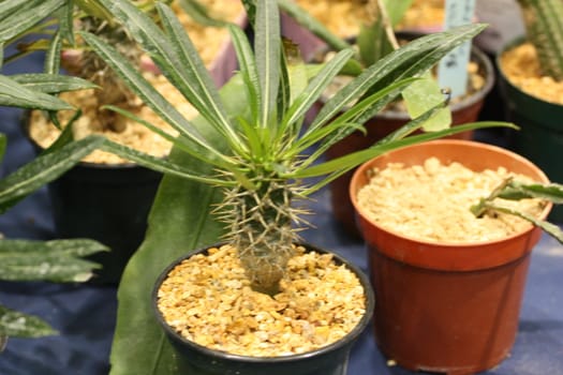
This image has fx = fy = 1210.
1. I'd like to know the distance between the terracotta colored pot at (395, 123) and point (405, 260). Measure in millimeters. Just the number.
161
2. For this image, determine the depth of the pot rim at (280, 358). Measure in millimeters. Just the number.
596
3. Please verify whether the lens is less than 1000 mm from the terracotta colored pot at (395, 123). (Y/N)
Y
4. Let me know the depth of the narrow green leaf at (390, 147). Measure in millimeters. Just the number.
572
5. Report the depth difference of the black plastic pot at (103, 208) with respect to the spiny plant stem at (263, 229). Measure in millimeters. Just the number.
201
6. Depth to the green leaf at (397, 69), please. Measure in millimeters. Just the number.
633
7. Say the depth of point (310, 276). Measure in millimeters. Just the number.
666
